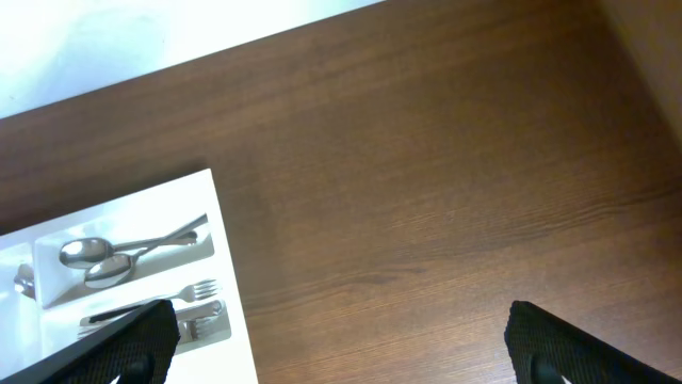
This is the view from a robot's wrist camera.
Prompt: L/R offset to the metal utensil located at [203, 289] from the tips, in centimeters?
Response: 18.6 to the left

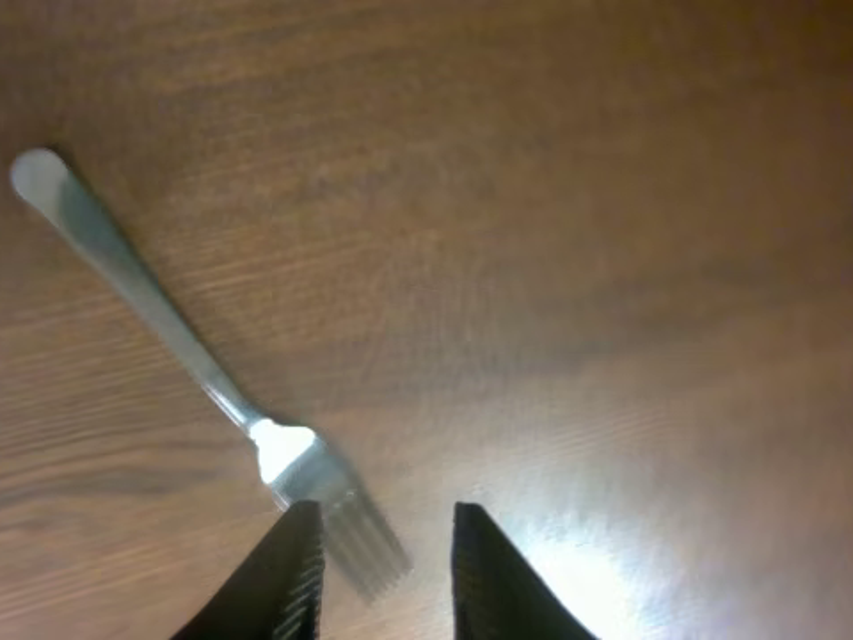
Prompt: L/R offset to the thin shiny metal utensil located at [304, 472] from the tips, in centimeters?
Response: 2.8 to the left

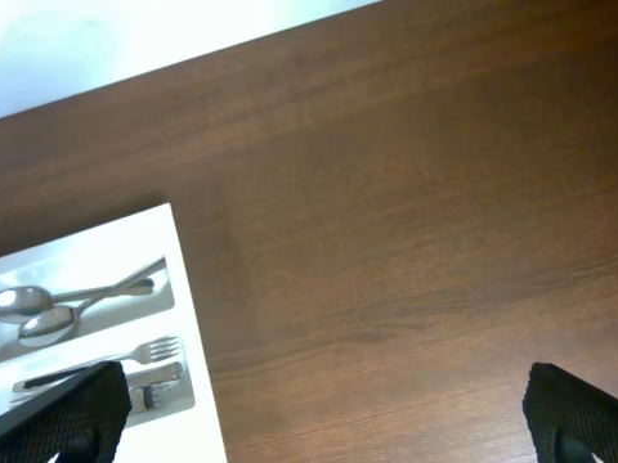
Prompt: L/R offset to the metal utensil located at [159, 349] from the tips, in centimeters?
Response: 18.6 to the left

